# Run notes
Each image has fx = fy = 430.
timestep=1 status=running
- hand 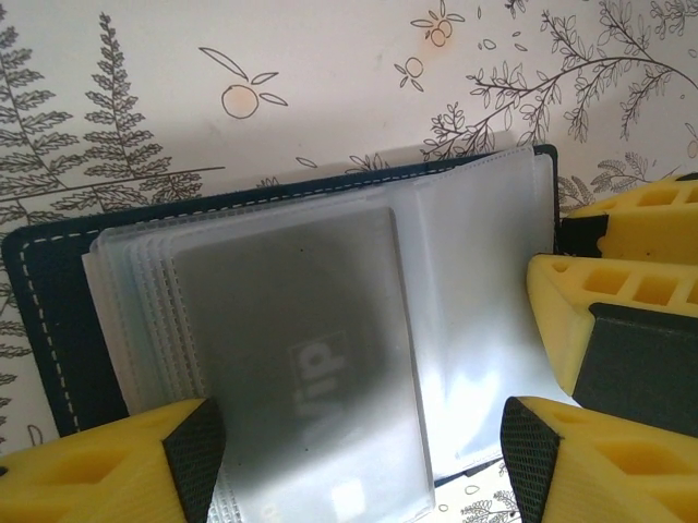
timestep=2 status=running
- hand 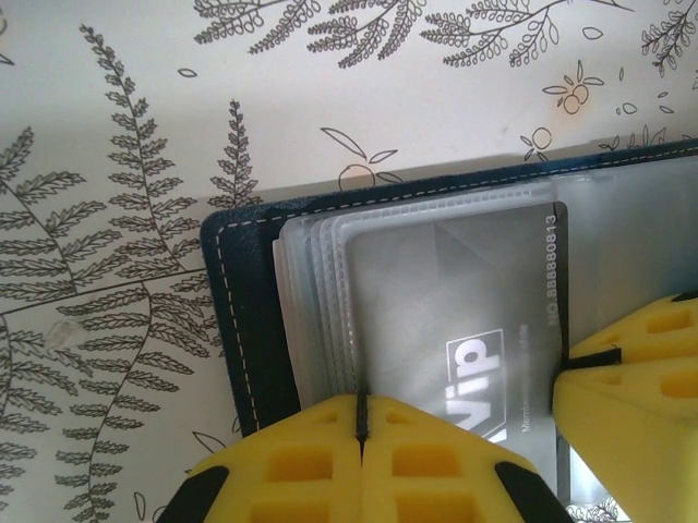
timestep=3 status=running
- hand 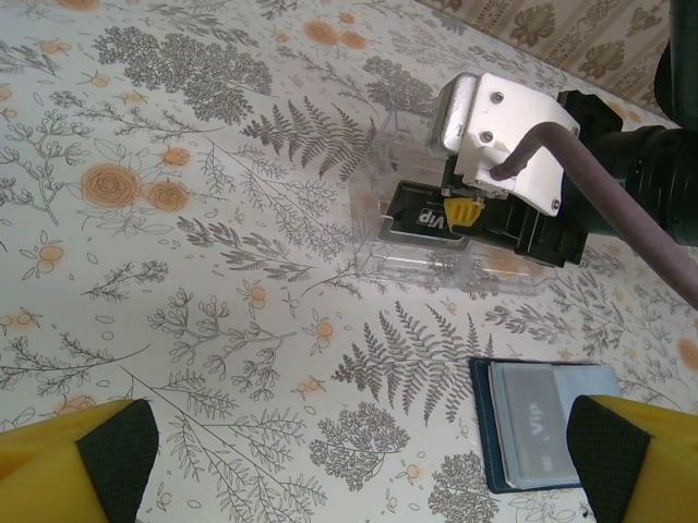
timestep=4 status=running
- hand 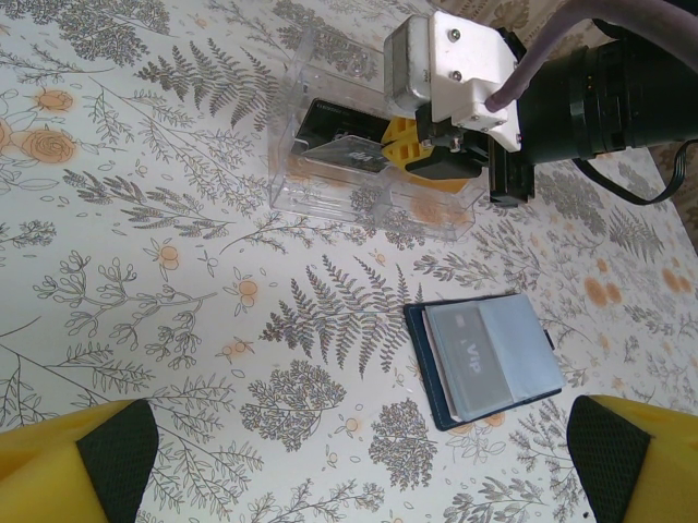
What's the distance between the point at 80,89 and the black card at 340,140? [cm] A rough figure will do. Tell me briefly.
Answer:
Best guess: 19 cm.
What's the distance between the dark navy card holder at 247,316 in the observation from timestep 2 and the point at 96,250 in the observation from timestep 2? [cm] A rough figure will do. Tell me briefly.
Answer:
Looks like 3 cm.
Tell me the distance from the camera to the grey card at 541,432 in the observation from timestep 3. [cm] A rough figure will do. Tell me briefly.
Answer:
I'd estimate 35 cm.
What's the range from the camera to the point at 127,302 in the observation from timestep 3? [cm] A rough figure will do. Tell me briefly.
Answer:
29 cm.
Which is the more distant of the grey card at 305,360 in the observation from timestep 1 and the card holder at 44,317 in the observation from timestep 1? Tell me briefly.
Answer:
The grey card sits farther back.
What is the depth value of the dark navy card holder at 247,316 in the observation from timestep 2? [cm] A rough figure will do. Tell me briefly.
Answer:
Roughly 9 cm.
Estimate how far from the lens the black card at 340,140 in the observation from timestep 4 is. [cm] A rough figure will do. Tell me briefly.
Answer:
It's roughly 33 cm from the lens.
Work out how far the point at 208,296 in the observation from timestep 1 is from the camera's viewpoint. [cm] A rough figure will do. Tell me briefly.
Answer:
9 cm from the camera.
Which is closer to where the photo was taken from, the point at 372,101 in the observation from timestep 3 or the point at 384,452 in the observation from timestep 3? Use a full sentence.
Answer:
The point at 384,452 in the observation from timestep 3 is closer.
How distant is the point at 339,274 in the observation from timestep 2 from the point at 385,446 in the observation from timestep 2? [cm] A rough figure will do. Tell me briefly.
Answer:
I get 4 cm.
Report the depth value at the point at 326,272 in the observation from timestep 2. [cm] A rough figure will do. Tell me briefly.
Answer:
Roughly 9 cm from the viewpoint.
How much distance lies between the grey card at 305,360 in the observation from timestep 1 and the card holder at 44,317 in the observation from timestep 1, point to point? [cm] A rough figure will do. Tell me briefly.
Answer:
roughly 6 cm
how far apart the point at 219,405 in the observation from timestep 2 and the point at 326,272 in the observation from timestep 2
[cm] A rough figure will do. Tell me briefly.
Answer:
My estimate is 4 cm.
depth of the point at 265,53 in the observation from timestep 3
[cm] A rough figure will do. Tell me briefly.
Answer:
Its depth is about 44 cm.
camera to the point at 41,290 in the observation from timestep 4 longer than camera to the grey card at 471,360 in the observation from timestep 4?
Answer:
No
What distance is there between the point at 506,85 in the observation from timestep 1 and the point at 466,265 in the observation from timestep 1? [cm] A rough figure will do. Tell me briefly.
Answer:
Looks like 6 cm.
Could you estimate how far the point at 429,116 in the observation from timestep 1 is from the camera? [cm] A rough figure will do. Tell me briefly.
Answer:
About 13 cm from the camera.
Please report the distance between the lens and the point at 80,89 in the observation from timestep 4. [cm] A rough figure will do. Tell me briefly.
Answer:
Roughly 30 cm.
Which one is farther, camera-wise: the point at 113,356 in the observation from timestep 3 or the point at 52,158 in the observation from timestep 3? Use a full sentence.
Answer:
The point at 52,158 in the observation from timestep 3 is further away.
